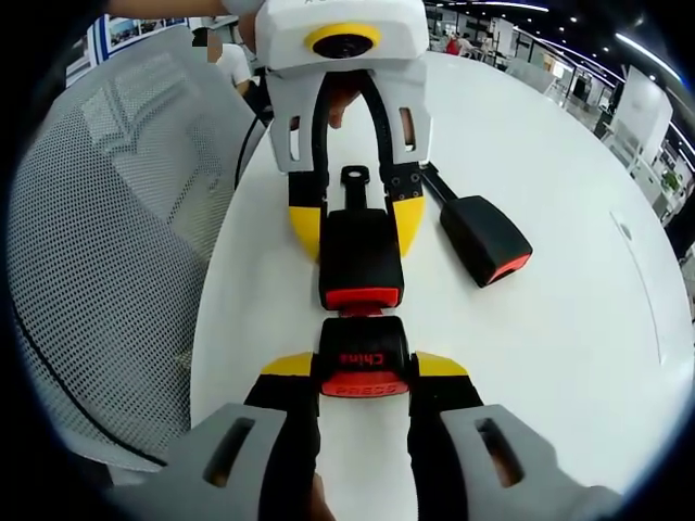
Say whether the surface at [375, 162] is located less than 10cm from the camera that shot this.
no

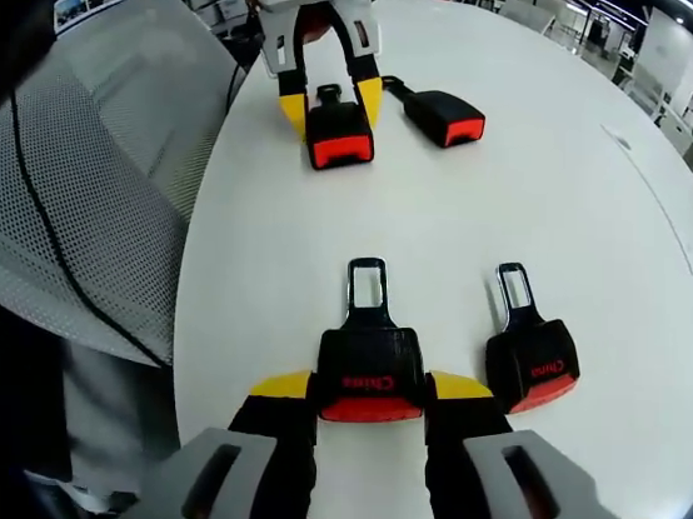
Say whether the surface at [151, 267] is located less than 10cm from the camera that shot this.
no

